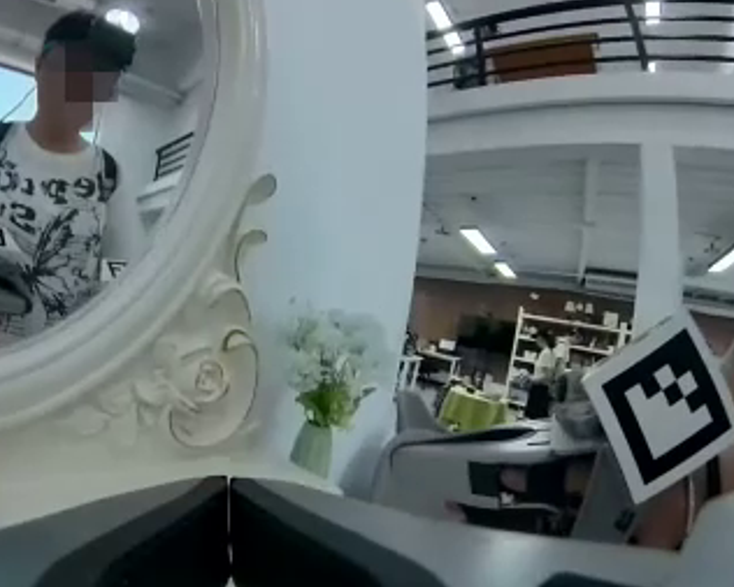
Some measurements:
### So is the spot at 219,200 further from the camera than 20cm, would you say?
yes

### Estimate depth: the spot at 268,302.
40.7cm

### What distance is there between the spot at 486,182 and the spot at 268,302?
301.4cm

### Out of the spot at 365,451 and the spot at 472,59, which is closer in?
the spot at 365,451

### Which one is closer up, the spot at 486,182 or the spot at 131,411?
the spot at 131,411

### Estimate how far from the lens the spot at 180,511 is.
7.0cm

